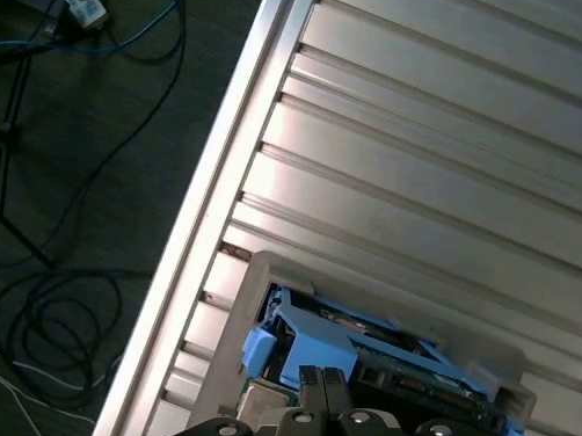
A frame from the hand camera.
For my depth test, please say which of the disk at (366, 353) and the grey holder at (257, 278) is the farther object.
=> The grey holder
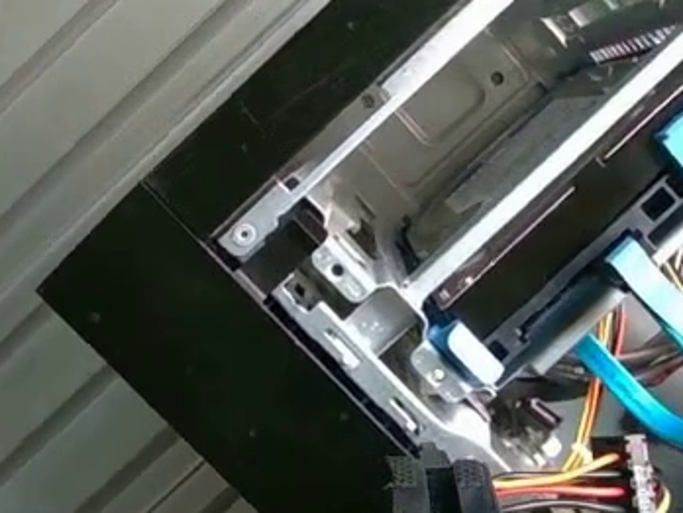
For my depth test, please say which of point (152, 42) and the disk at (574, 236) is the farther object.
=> Point (152, 42)
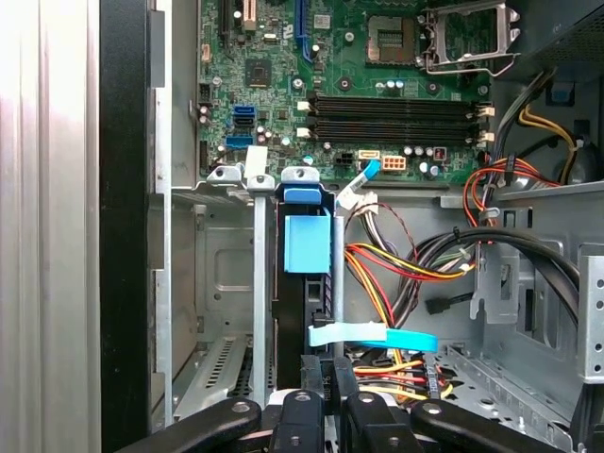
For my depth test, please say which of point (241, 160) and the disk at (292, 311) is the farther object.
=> Point (241, 160)
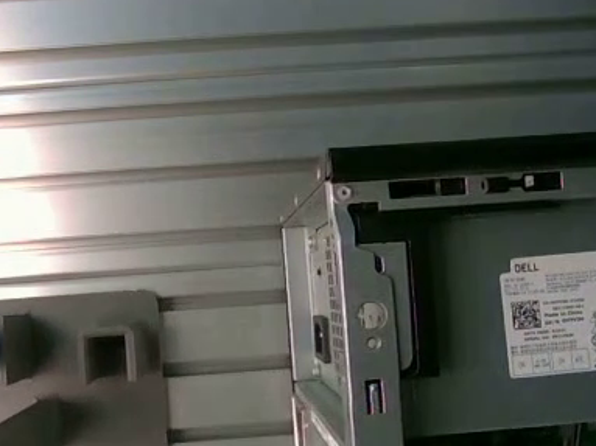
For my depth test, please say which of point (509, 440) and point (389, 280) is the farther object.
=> Point (509, 440)
